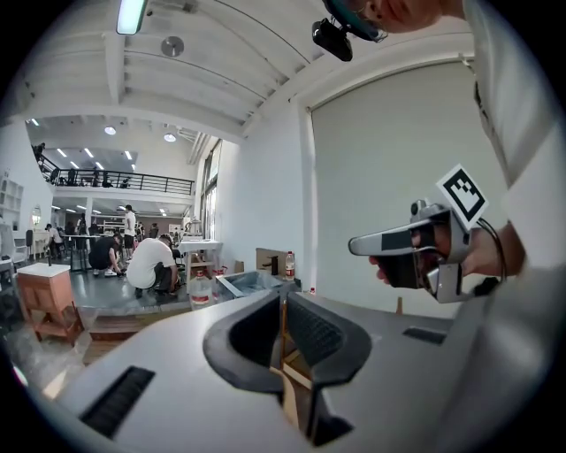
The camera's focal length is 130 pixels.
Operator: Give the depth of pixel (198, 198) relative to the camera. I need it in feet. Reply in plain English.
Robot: The camera is 17.8 ft from pixel (198, 198).
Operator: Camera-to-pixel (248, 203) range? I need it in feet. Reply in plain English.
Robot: 5.6 ft from the camera.
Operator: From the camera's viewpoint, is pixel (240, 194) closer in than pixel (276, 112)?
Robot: nope
